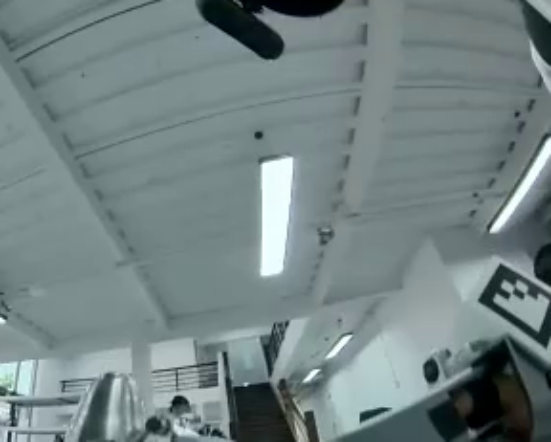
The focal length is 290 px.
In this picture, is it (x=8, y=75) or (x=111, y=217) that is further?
(x=111, y=217)

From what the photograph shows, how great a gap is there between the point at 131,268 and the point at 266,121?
5.697 feet

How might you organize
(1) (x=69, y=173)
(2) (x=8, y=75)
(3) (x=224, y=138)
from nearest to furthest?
(2) (x=8, y=75) < (1) (x=69, y=173) < (3) (x=224, y=138)

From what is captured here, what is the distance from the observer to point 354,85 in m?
2.088

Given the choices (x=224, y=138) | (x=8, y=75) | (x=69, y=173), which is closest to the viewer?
(x=8, y=75)

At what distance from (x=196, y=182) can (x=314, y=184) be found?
101.5cm

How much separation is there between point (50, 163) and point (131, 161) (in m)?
0.557

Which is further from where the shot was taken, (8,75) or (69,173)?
(69,173)

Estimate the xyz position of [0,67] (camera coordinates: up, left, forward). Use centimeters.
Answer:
(89.1, 122.2, 98.9)

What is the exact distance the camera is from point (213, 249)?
2836 mm

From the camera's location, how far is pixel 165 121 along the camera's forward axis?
5.836 feet

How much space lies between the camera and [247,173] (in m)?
2.319

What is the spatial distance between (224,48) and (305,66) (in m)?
0.513

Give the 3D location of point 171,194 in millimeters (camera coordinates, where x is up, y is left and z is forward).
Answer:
(233, 785, 2200)

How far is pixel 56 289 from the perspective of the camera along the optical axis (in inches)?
94.42

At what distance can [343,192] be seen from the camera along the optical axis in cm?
280.1

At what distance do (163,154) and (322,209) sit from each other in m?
1.566

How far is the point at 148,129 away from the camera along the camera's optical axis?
1762 mm

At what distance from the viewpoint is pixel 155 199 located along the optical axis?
2.180m

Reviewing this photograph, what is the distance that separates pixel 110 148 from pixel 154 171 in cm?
36.5

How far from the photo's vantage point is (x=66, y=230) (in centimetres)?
198.2

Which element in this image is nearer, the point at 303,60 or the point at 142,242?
the point at 303,60

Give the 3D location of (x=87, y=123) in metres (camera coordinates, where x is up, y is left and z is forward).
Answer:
(0.677, 1.087, 1.551)
